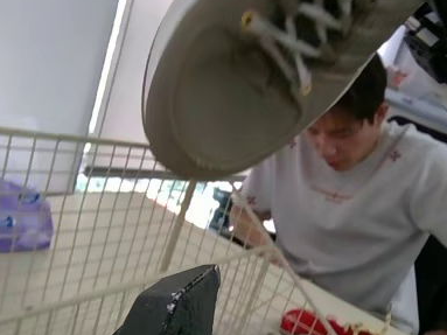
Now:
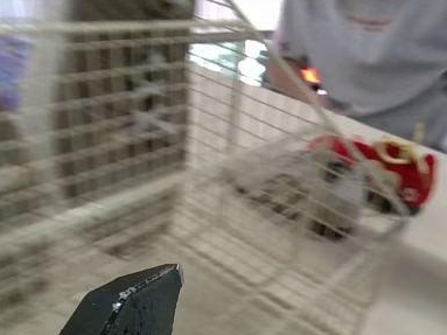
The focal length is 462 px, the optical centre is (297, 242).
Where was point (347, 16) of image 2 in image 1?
[312, 186]
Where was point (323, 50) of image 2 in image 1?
[286, 210]
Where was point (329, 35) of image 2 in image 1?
[294, 198]
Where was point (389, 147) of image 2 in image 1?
[362, 334]
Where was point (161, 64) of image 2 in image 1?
hidden
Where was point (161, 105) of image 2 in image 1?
hidden
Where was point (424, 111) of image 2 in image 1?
[372, 276]
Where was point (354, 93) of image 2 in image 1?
[311, 252]
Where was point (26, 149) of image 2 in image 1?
out of view
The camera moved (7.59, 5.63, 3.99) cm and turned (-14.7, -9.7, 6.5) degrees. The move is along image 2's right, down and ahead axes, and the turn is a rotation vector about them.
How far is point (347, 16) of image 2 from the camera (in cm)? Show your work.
Match in image 1: (312, 186)
Lens distortion: small
Without the rotation = (312, 186) rotated by (14.7, 9.7, -6.5) degrees = (381, 50)
Shift in x = 381 - 347 = 34 px
Pixels from centre = 381 - 297 = 84 px
Depth = (focal length · move right - pixels from centre · move ahead) / shift = (462 · 7.59 - 84 · 3.99) / 34 = (3506.58 - 335.16) / 34 = 3171.42 / 34 = 93.3 cm
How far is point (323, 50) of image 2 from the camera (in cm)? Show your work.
Match in image 1: (286, 210)
Lens distortion: small
Without the rotation = (286, 210) rotated by (14.7, 9.7, -6.5) degrees = (356, 82)
Shift in x = 356 - 323 = 33 px
Pixels from centre = 356 - 297 = 59 px
Depth = (focal length · move right - pixels from centre · move ahead) / shift = (462 · 7.59 - 59 · 3.99) / 33 = (3506.58 - 235.41) / 33 = 3271.17 / 33 = 99.1 cm
